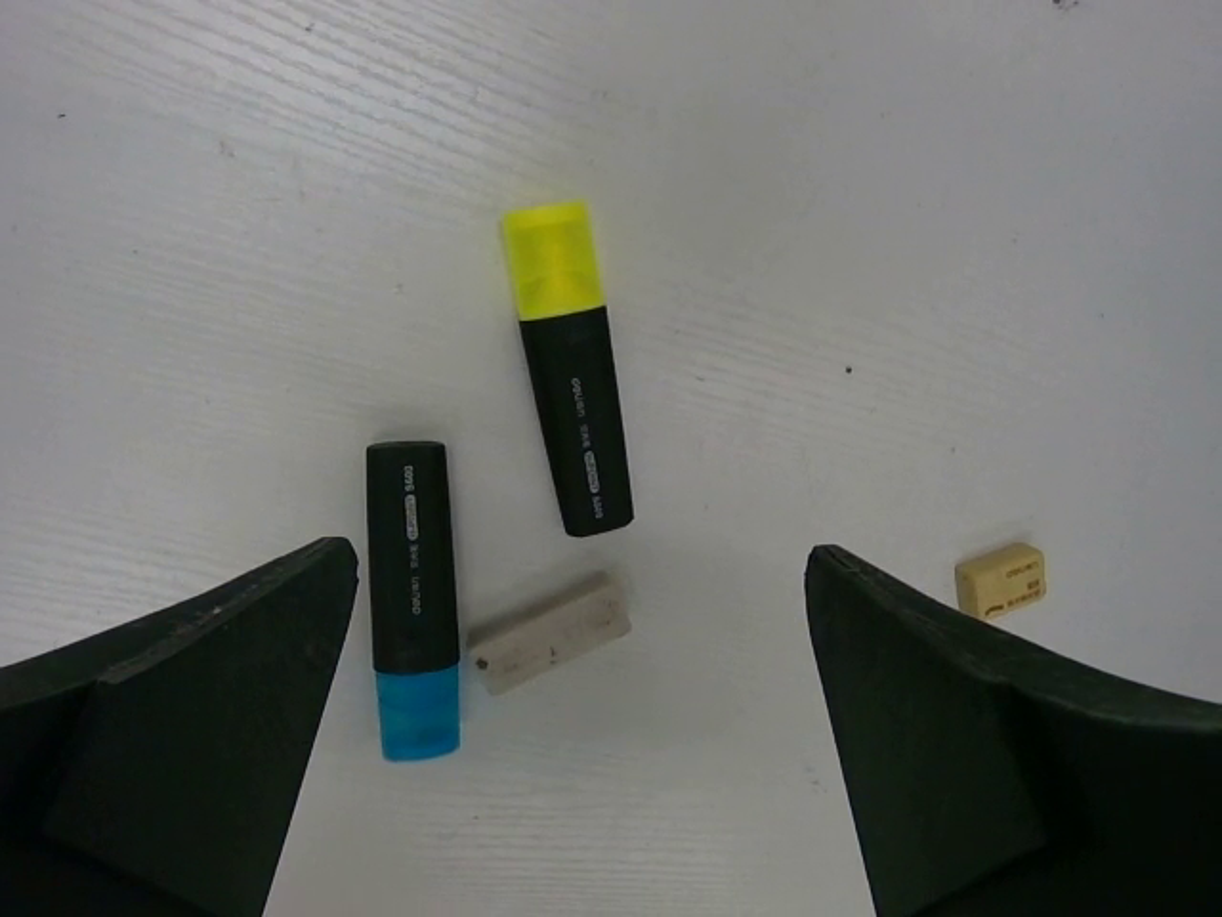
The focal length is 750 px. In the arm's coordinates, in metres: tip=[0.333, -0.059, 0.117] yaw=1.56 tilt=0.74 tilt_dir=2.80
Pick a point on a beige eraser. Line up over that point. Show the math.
Beige eraser: at (520, 648)
Spot straight below the gripper: (500, 465)
Offset right in the image ≈ 0.005 m
Offset up in the image ≈ -0.061 m
Image right, in the arm's axes = (cos(yaw), sin(yaw)) = (cos(1.56), sin(1.56)) = (0.011, 1.000)
Image up, in the arm's axes = (-sin(yaw), cos(yaw)) = (-1.000, 0.011)
Move = offset right × image right + offset up × image up = 0.005 × (0.011, 1.000) + (-0.061) × (-1.000, 0.011) = (0.061, 0.004) m
New position = tip + move = (0.333, -0.059) + (0.061, 0.004) = (0.394, -0.055) m
Distance to move = √(0.061² + 0.004²) = 0.061 m
Already lined up (within 0.02 m)? 0.061 ≥ 0.02, so no
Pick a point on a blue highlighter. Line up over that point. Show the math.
Blue highlighter: at (413, 597)
Spot straight below the gripper: (500, 465)
Offset right in the image ≈ -0.030 m
Offset up in the image ≈ -0.038 m
Image right, in the arm's axes = (cos(yaw), sin(yaw)) = (cos(1.56), sin(1.56)) = (0.011, 1.000)
Image up, in the arm's axes = (-sin(yaw), cos(yaw)) = (-1.000, 0.011)
Move = offset right × image right + offset up × image up = -0.030 × (0.011, 1.000) + (-0.038) × (-1.000, 0.011) = (0.038, -0.030) m
New position = tip + move = (0.333, -0.059) + (0.038, -0.030) = (0.371, -0.089) m
Distance to move = √(0.038² + (-0.030)²) = 0.048 m
Already lined up (within 0.02 m)? 0.048 ≥ 0.02, so no
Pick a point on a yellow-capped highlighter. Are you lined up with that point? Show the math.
Yellow-capped highlighter: at (548, 239)
Spot straight below the gripper: (500, 465)
Offset right in the image ≈ 0.013 m
Offset up in the image ≈ 0.069 m
Image right, in the arm's axes = (cos(yaw), sin(yaw)) = (cos(1.56), sin(1.56)) = (0.011, 1.000)
Image up, in the arm's axes = (-sin(yaw), cos(yaw)) = (-1.000, 0.011)
Move = offset right × image right + offset up × image up = 0.013 × (0.011, 1.000) + 0.069 × (-1.000, 0.011) = (-0.069, 0.014) m
New position = tip + move = (0.333, -0.059) + (-0.069, 0.014) = (0.264, -0.045) m
Distance to move = √((-0.069)² + 0.014²) = 0.070 m
Lined up (within 0.02 m)? 0.070 ≥ 0.02, so no
